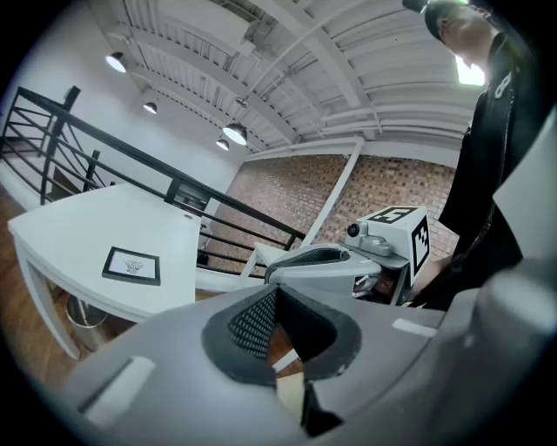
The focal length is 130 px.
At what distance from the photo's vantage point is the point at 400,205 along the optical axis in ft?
3.29

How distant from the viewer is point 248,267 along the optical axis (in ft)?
3.49

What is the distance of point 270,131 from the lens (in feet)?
11.04

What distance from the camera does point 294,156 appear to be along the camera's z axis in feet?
8.99

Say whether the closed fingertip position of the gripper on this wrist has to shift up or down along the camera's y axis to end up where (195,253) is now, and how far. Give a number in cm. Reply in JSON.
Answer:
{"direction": "down", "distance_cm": 7.3}

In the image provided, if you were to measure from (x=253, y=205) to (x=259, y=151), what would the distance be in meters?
2.45

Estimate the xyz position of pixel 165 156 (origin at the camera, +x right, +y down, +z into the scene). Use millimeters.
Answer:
(-3981, -2328, 3501)

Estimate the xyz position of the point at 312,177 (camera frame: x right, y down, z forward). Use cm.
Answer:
(55.7, -75.1, 209.1)

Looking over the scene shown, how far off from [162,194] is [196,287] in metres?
0.94

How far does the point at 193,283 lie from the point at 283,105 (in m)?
3.11

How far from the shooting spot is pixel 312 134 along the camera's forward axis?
2548 mm

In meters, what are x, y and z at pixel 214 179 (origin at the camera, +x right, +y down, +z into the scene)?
(-2.629, -1.776, 4.941)

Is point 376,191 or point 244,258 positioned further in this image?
point 244,258

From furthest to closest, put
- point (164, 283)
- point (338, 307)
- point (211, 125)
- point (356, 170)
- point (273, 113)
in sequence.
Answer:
point (211, 125)
point (273, 113)
point (356, 170)
point (164, 283)
point (338, 307)

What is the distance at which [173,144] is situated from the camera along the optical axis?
3.51 m

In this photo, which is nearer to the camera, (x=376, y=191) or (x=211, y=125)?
(x=376, y=191)

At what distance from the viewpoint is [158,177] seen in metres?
3.65

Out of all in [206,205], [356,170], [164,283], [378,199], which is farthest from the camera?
[206,205]

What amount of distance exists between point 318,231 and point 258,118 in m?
3.43

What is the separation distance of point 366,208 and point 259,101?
2.71 metres

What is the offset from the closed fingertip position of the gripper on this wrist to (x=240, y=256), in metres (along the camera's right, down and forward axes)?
(-0.842, 0.703, 2.665)

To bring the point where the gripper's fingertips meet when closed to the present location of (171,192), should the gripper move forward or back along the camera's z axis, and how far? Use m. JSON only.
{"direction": "forward", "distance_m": 0.720}

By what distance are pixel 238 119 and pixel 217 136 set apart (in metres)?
1.42

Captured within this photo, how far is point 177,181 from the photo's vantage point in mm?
825

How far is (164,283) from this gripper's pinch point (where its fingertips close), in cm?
36.7

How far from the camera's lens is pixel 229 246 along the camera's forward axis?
3362 millimetres

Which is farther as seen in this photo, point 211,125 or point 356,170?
point 211,125
